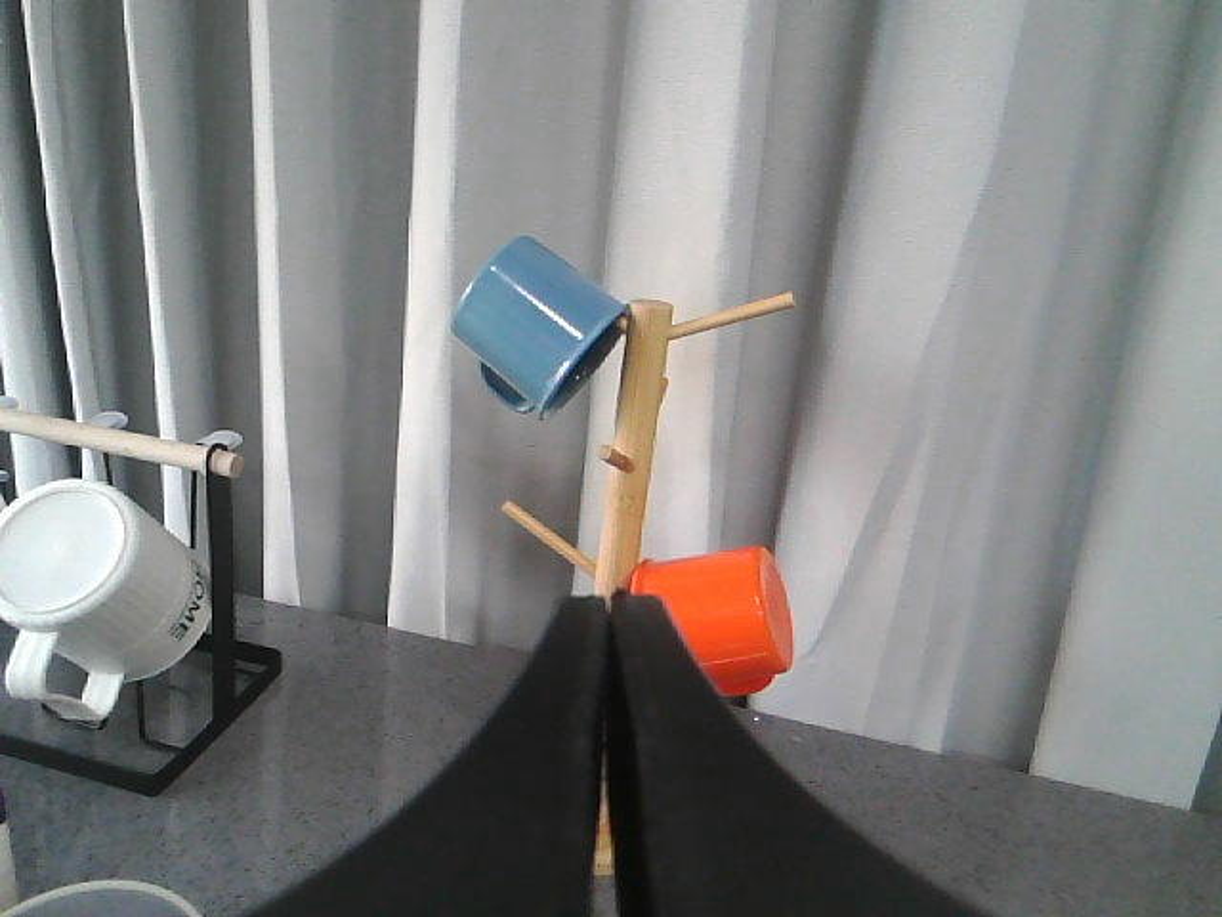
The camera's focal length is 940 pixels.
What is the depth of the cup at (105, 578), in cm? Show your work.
Actual size ~ 12.2 cm
Edges: (105, 486), (105, 717)
Apparent size = 717 - 486 = 231 px
Distance = focal length * actual size / apparent size = 940 * 12.2 / 231 = 49.6 cm
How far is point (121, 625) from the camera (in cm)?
47.6
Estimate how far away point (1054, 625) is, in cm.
60.0
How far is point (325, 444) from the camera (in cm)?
68.3
